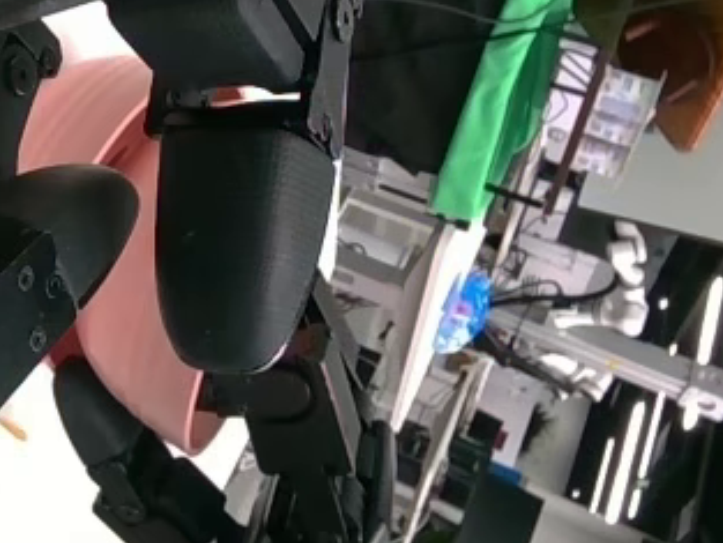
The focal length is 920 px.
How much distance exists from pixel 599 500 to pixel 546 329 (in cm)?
278.9

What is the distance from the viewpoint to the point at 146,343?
0.908 feet

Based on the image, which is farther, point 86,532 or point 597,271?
point 597,271

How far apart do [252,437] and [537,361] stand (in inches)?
113.58

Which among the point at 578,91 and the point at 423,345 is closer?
the point at 578,91

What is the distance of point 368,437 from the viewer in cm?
29.9

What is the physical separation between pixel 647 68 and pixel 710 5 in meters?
0.098

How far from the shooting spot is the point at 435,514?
4023mm

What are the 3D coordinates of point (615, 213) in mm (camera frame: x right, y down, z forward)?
(391, -94, 1497)

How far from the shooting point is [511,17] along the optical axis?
0.972 m

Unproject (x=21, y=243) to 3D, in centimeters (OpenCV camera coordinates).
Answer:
(-3.9, -0.3, 10.1)

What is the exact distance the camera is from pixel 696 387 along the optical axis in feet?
9.284

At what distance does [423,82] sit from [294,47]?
0.978 meters

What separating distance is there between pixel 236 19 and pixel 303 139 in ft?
0.080

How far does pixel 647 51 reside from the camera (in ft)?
3.796

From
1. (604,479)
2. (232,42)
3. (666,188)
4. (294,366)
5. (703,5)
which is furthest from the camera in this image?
(604,479)

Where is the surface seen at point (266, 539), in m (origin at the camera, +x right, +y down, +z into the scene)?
(-0.029, 0.080, 0.284)

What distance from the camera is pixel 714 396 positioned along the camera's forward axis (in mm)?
2829

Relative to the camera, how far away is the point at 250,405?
0.263 meters

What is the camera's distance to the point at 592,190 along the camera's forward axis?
151.7cm

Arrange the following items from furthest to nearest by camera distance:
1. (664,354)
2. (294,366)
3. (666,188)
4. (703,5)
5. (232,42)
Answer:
(664,354) > (666,188) > (703,5) > (294,366) > (232,42)

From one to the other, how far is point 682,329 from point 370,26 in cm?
465.6

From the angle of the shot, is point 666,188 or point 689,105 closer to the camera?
point 689,105
